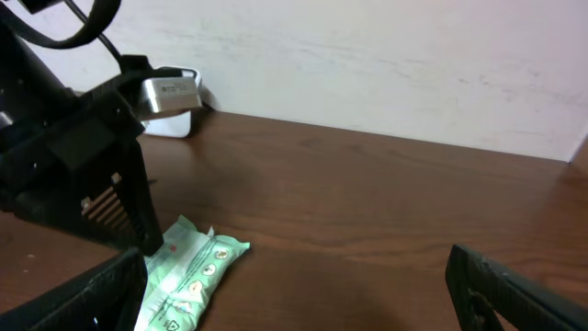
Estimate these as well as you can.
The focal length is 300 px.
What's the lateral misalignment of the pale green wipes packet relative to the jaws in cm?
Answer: 8.8 centimetres left, roughly.
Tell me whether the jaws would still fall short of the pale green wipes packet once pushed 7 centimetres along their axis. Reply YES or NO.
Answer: YES.
